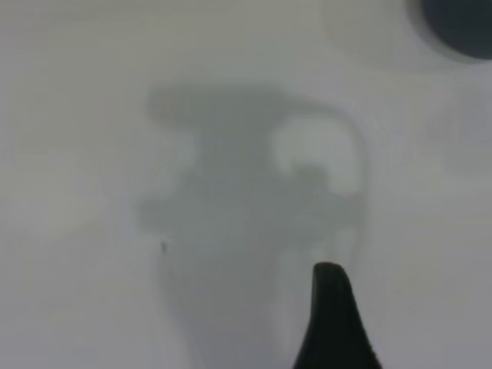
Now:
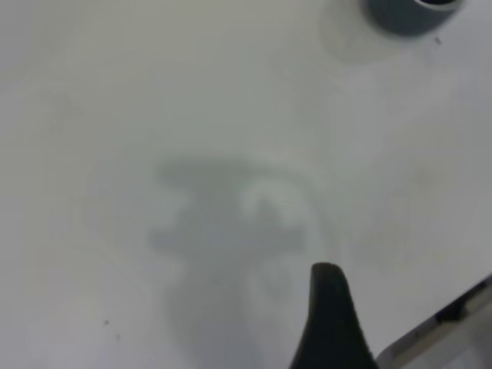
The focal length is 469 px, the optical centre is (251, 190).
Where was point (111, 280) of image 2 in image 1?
[196, 184]
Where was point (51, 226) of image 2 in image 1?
[140, 73]
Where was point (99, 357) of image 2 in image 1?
[141, 280]
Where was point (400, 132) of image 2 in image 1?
out of view
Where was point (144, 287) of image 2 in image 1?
[236, 211]
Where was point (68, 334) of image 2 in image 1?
[109, 234]
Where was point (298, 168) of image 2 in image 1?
out of view
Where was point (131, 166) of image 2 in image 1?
[287, 29]
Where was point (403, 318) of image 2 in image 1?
out of view
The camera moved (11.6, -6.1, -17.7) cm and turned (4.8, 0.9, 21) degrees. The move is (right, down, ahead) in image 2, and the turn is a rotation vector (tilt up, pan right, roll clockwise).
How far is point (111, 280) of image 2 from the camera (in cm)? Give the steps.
Match in image 1: (196, 184)
Lens distortion: small
With the camera's turn undone = (196, 184) rotated by (-4.8, -0.9, -21) degrees = (197, 244)
Disparity in x = 197 - 111 = 86 px
Pixels from centre = 197 - 251 = -54 px
Depth = (focal length · move right - pixels from centre · move ahead) / disparity = (469 · 11.6 - (-54) · (-17.7)) / 86 = (5440.4 - 955.8) / 86 = 4484.6 / 86 = 52.1 cm
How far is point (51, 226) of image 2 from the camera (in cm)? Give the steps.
Match in image 1: (140, 73)
Lens distortion: small
With the camera's turn undone = (140, 73) rotated by (-4.8, -0.9, -21) degrees = (107, 161)
Disparity in y = 161 - 226 = -65 px
Pixels from centre = 161 - 190 = -29 px
Depth = (focal length · move down - pixels from centre · move ahead) / disparity = (469 · (-6.1) - (-29) · (-17.7)) / (-65) = (-2860.9 - 513.3) / (-65) = -3374.2 / (-65) = 51.9 cm
